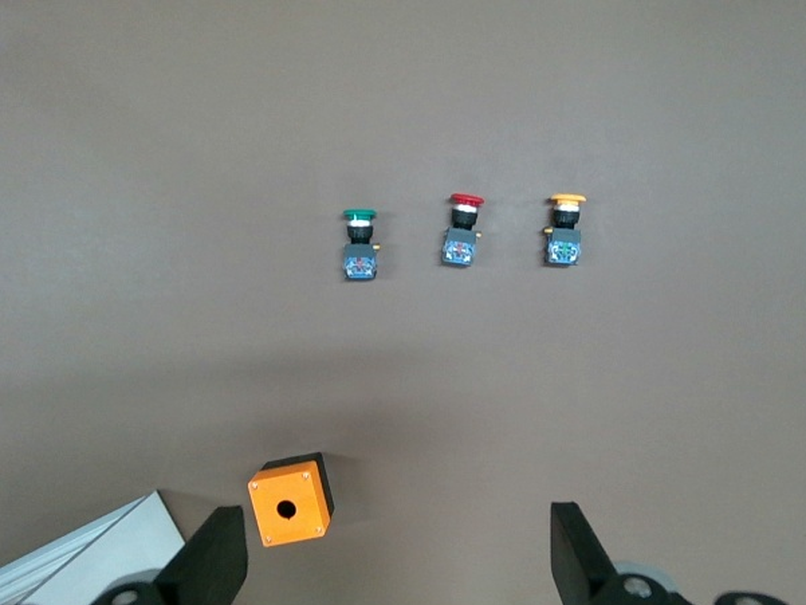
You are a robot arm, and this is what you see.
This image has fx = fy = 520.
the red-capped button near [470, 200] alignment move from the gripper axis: right by 5.6 cm / up by 14.6 cm
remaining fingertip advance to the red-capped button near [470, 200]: 42.1 cm
